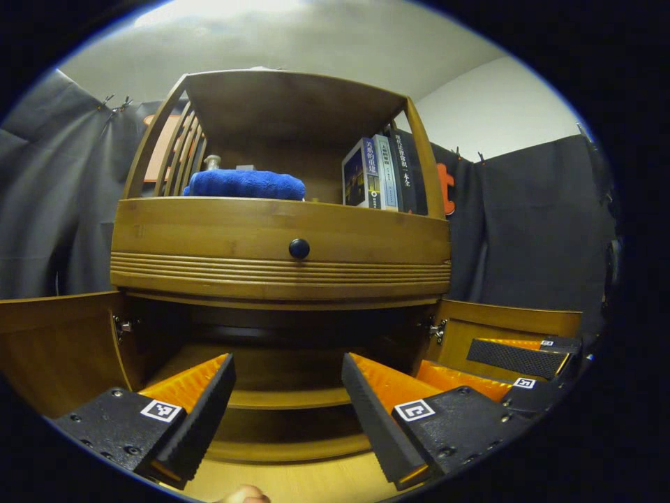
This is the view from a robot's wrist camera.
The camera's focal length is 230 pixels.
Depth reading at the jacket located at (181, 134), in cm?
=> Can't see any jacket.
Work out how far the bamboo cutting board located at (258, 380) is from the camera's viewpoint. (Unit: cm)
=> No bamboo cutting board in view.
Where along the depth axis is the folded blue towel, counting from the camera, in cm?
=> 28.3 cm.
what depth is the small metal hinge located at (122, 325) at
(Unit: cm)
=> 19.1 cm.
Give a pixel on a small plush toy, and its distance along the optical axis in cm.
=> Not in frame.
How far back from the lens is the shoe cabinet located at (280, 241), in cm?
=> 27.0 cm.
